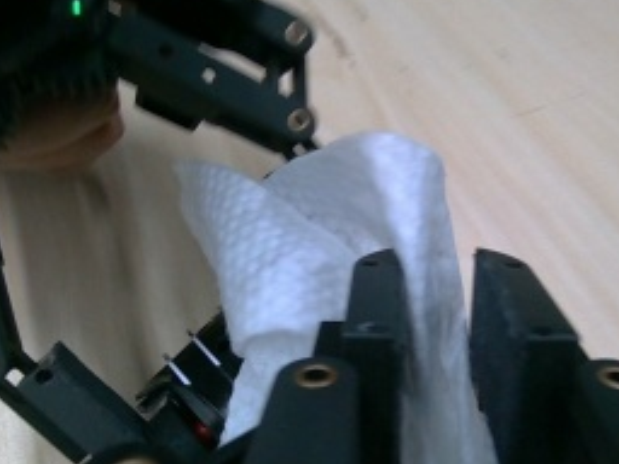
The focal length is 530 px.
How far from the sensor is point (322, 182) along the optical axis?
11.0 cm

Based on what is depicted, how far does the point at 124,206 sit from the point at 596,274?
0.18m

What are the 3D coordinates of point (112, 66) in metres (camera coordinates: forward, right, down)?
(0.124, -0.043, -0.036)

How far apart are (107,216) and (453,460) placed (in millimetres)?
160

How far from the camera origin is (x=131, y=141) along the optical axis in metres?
0.23

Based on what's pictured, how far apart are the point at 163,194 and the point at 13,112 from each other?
88mm

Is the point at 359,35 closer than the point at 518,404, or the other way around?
the point at 518,404

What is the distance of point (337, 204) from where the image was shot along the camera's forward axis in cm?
10.8

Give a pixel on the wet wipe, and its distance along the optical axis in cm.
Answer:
[320,230], 10.4 cm

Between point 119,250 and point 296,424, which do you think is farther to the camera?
point 119,250

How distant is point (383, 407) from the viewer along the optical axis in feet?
0.22

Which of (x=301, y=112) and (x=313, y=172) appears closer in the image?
(x=313, y=172)

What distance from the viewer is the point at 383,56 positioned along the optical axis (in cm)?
26.8

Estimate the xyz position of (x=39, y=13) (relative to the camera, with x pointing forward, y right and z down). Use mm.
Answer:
(113, -52, -43)

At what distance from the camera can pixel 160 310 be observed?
0.18 meters

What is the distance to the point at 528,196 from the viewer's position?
8.16 inches

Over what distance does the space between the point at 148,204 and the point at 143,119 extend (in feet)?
0.16

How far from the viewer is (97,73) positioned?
0.401 feet
